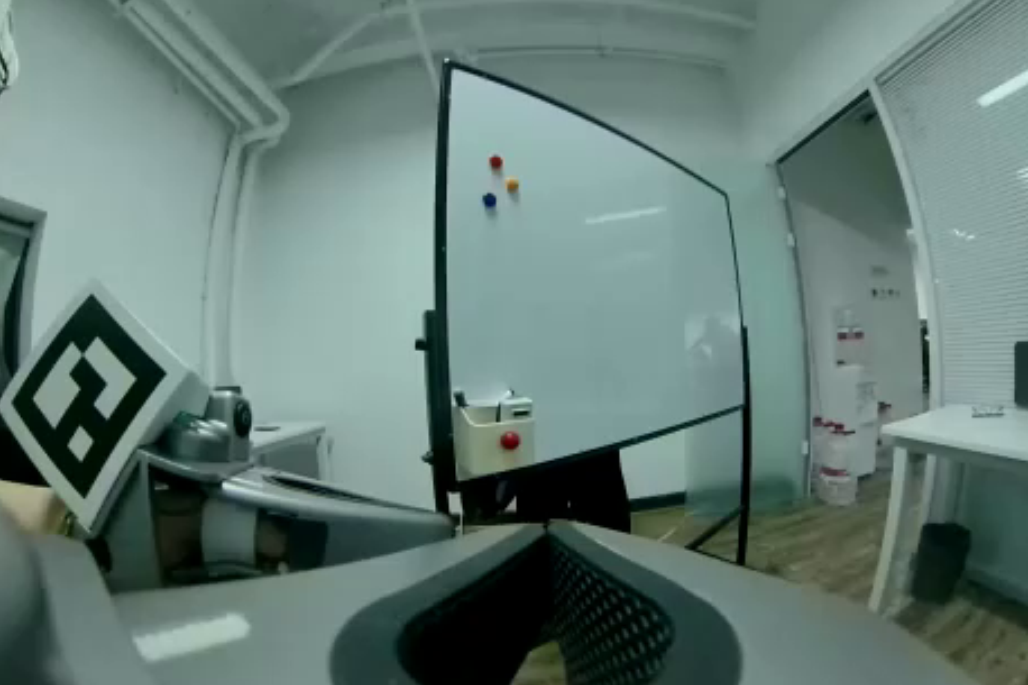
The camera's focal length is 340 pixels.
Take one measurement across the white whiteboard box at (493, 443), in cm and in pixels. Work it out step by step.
Physical size ≈ 11.9 cm
Endpoints: (493, 405), (493, 475)
Apparent size = 475 - 405 = 70 px
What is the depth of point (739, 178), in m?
2.004
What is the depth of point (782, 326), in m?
2.010
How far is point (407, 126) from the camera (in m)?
1.994
